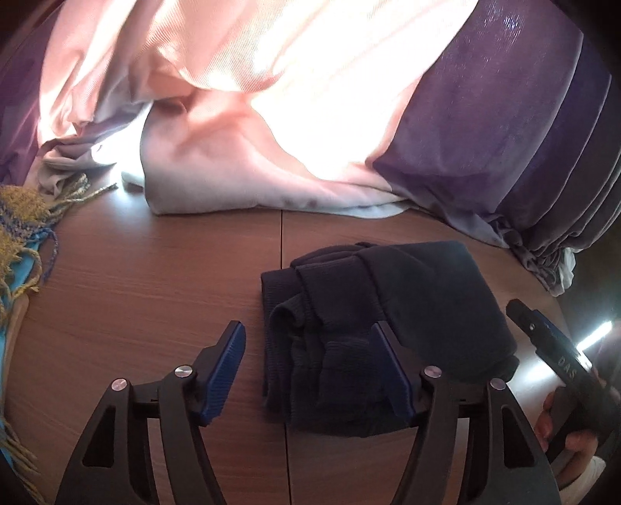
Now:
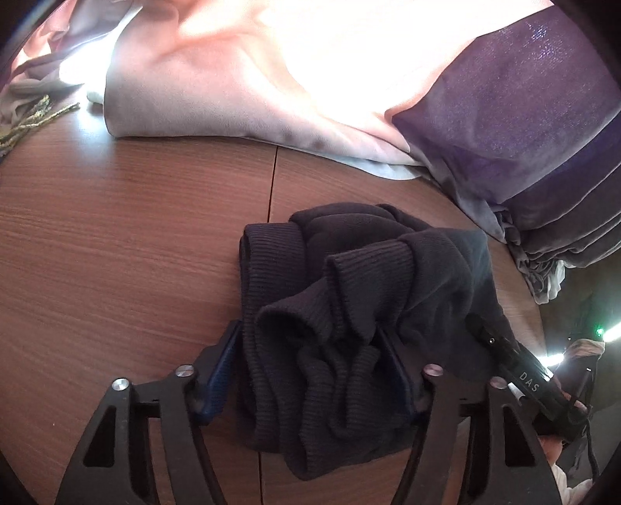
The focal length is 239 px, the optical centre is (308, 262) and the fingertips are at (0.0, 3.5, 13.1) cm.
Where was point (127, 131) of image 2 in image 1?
[167, 210]
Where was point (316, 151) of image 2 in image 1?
[312, 209]
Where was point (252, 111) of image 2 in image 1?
[257, 185]
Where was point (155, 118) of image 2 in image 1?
[187, 199]
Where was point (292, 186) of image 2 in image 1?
[297, 240]
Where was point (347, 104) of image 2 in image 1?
[331, 163]
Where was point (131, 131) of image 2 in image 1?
[170, 210]
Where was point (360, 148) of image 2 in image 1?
[347, 199]
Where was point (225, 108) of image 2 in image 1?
[237, 186]
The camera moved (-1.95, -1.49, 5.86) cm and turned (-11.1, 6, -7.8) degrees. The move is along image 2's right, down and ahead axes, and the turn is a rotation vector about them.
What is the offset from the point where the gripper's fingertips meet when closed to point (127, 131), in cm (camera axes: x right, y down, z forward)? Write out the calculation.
Same point in image 1: (167, 210)
Lens distortion: too large to triangulate
Estimated depth ≈ 12.7 cm
Right of the camera ≈ -14.3 cm
Down from the camera ≈ -10.5 cm
Offset = (right, down, depth) − fingertips = (-14.3, -10.5, 12.7) − (0.0, 3.5, 13.1) = (-14.3, -14.0, -0.4) cm
Between the fingers? no
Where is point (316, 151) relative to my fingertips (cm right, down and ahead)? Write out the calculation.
Same point in image 1: (312, 209)
Lens distortion: small
With the camera's turn undone = (312, 209) rotated by (11.1, -6, 7.8) degrees = (297, 157)
Parallax in x = 297 − 316 = -19 px
Pixels from centre = 297 − 308 = -11 px
Depth = (focal length × move right − pixels from centre × move ahead) ÷ parallax = (239 × (-1.95) − (-11) × 5.86) ÷ (-19) = (-466.05 − (-64.46)) ÷ (-19) = -401.59 ÷ (-19) = 21.1 cm
Right of the camera ≈ 0.9 cm
Down from the camera ≈ -10.6 cm
Offset = (right, down, depth) − fingertips = (0.9, -10.6, 21.1) − (0.0, 3.5, 13.1) = (0.9, -14.1, 8.0) cm
Between the fingers? no
